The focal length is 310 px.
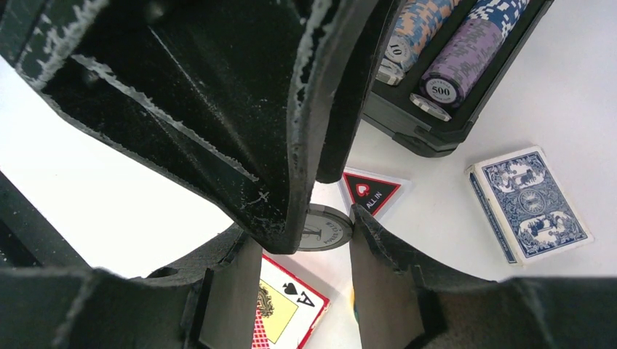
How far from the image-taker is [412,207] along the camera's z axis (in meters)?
0.279

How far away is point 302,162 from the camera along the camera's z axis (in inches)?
2.55

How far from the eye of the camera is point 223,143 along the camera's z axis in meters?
0.072

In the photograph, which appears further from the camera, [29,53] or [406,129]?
[406,129]

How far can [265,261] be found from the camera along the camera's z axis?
0.808 feet

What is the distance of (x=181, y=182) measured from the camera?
0.282ft

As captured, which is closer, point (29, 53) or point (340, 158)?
point (29, 53)

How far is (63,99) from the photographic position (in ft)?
0.218

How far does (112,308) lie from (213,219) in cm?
25.1

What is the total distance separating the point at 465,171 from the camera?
0.939ft

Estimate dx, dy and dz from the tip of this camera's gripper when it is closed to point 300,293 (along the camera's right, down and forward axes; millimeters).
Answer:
(-7, 74, 89)

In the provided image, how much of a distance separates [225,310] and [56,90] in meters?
0.060

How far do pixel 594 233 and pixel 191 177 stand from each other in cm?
33.7

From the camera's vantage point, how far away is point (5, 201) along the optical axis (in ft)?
0.949

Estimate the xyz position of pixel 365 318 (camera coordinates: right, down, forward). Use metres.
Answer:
(0.018, 0.047, 0.102)

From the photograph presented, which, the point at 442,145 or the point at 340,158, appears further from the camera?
the point at 442,145

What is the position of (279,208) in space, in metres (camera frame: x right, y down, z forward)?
(-0.008, 0.009, 0.083)

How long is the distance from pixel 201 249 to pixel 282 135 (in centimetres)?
4.7

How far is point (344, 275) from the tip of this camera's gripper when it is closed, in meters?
0.134

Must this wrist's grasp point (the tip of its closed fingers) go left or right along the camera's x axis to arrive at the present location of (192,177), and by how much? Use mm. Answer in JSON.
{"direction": "left", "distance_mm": 31}

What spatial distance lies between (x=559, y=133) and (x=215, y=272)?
35.3 centimetres

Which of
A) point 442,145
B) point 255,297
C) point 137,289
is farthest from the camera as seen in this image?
point 442,145

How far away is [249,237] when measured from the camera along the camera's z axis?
0.333 feet

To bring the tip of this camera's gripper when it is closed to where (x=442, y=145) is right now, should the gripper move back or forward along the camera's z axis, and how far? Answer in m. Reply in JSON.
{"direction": "forward", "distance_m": 0.099}

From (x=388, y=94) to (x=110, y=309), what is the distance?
9.85 inches

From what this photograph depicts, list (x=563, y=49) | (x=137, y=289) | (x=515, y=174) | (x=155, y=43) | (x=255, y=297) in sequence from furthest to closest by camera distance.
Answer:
(x=563, y=49)
(x=515, y=174)
(x=255, y=297)
(x=155, y=43)
(x=137, y=289)

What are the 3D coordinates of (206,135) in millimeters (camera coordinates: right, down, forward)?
(-23, -9, 70)
